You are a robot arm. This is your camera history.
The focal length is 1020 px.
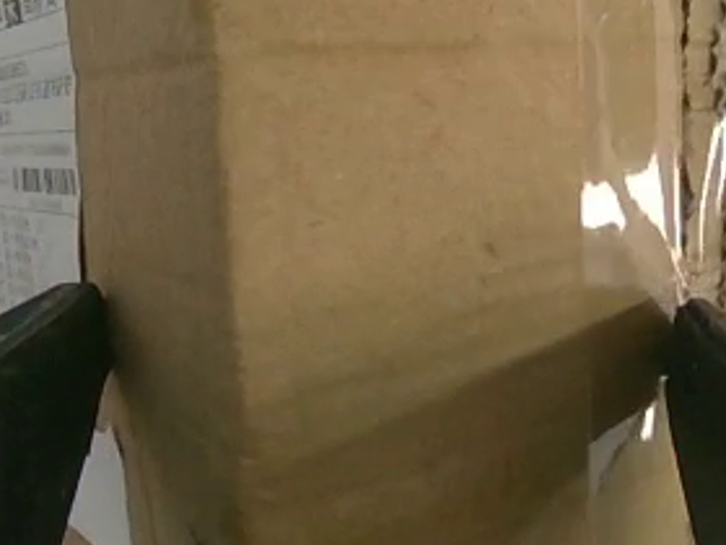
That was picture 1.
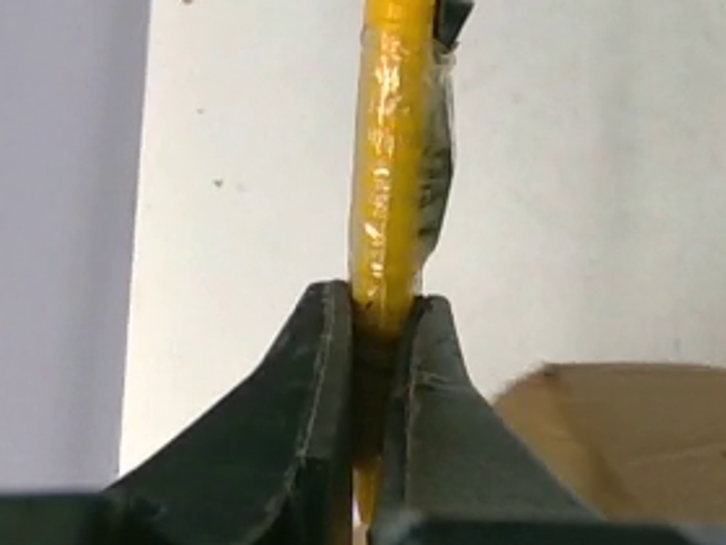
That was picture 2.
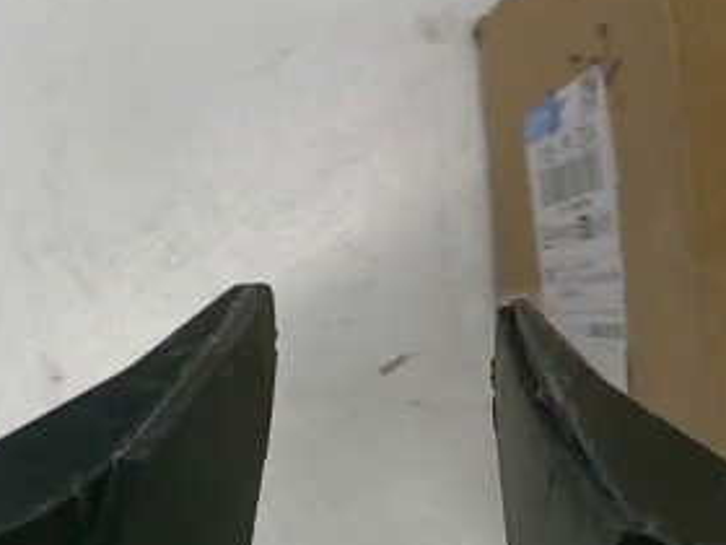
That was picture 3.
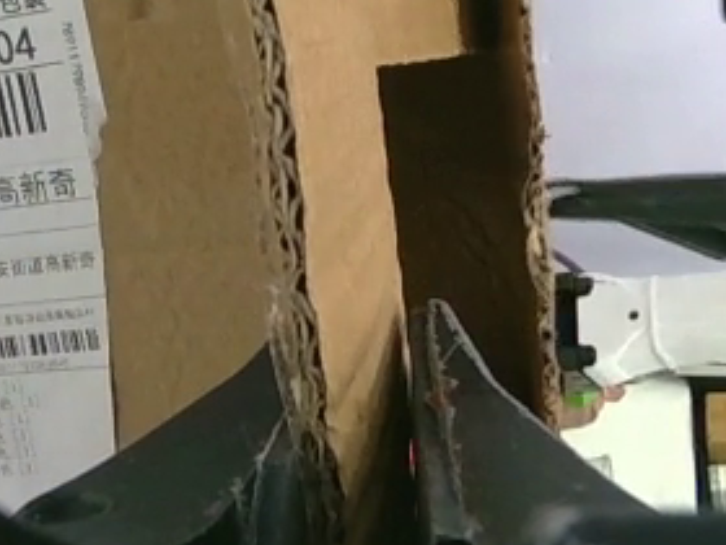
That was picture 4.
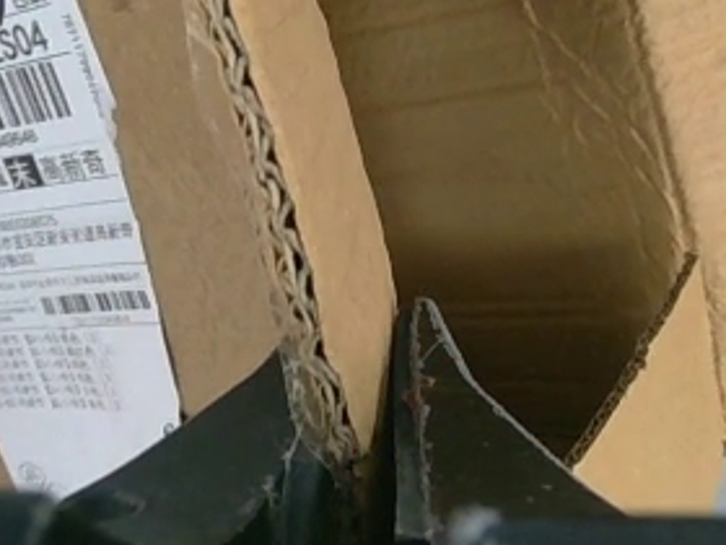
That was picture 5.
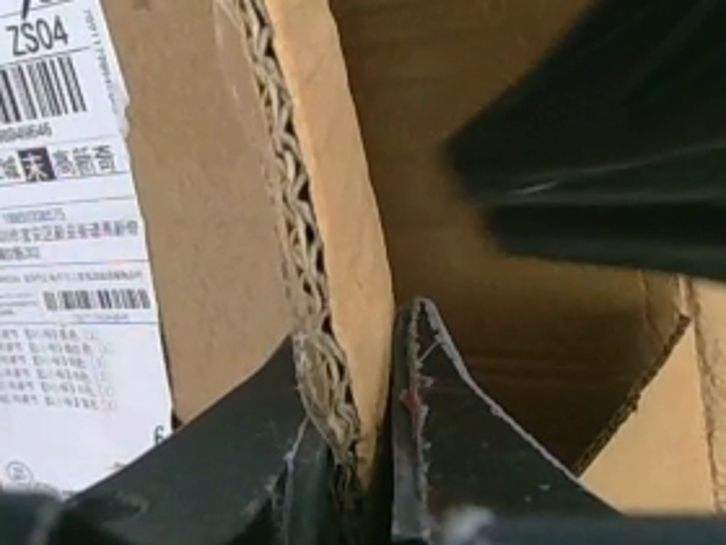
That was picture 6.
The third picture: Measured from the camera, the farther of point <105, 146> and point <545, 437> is point <105, 146>.
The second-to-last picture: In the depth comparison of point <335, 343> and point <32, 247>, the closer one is point <335, 343>.
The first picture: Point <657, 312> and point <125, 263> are 7.1 cm apart.
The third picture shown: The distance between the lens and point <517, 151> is 33.7 cm.
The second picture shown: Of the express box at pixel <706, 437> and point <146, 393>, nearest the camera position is the express box at pixel <706, 437>.
